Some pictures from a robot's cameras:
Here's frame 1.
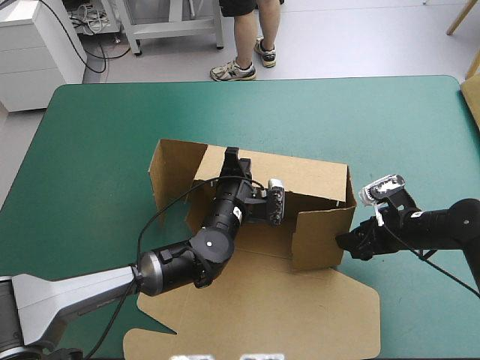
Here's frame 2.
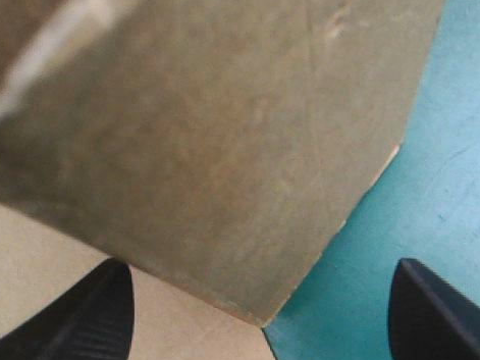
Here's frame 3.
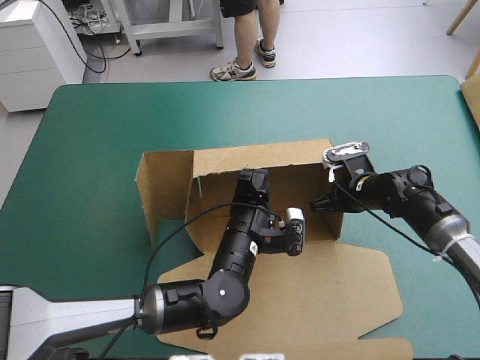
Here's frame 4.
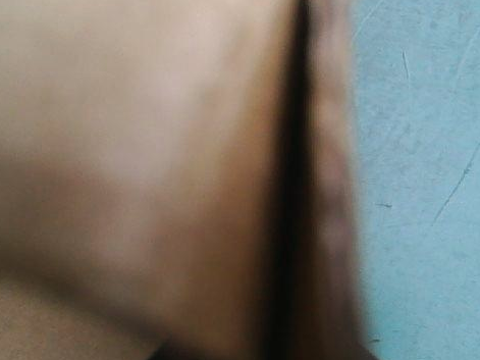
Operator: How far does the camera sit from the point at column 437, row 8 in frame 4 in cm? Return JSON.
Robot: {"answer_cm": 22.9}
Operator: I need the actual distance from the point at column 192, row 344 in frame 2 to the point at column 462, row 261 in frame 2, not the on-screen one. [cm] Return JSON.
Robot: {"answer_cm": 12.3}
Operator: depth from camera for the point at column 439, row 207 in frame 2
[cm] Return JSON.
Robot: {"answer_cm": 21.4}
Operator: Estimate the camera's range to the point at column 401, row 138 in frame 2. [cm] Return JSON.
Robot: {"answer_cm": 21.3}
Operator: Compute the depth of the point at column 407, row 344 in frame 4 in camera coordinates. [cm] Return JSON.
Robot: {"answer_cm": 21.0}
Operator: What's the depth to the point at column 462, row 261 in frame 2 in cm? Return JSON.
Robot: {"answer_cm": 20.8}
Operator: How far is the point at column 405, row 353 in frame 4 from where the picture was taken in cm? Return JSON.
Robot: {"answer_cm": 20.9}
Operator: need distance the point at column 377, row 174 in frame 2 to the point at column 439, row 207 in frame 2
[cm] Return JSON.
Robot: {"answer_cm": 4.3}
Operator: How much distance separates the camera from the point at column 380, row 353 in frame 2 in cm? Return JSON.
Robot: {"answer_cm": 21.1}
